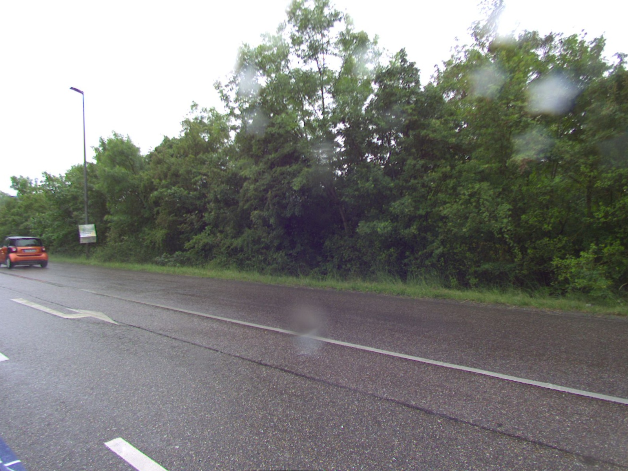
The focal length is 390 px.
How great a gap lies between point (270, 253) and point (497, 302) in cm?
814

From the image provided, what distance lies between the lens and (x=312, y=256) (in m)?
15.1

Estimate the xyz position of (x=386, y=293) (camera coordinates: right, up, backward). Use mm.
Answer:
(1743, -1369, -9634)

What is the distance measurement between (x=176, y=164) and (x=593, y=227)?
1681 cm

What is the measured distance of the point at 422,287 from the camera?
10.3m

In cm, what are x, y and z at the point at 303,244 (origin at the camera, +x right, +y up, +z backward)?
(-40, -33, -1413)

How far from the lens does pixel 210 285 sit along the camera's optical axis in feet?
38.6

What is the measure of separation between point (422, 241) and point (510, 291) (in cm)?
249

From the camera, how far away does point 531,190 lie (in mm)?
9019

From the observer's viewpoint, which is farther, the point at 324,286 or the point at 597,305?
the point at 324,286

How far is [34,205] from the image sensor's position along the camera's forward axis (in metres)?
34.1

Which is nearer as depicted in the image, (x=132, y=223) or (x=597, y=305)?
(x=597, y=305)

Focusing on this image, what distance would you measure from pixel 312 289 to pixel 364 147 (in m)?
4.09

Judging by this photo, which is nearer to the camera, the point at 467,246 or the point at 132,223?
the point at 467,246

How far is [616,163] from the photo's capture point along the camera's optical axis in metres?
9.91

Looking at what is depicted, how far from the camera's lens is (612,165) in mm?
8194

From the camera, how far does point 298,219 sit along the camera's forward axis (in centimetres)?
1422

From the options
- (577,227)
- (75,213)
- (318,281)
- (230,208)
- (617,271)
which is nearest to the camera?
(617,271)

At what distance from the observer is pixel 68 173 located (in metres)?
26.2

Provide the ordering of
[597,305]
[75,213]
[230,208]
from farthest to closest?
[75,213] → [230,208] → [597,305]

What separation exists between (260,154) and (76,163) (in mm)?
22132

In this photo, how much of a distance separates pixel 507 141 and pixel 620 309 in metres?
4.47

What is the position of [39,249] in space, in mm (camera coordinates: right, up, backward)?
(-12707, -609, -17417)
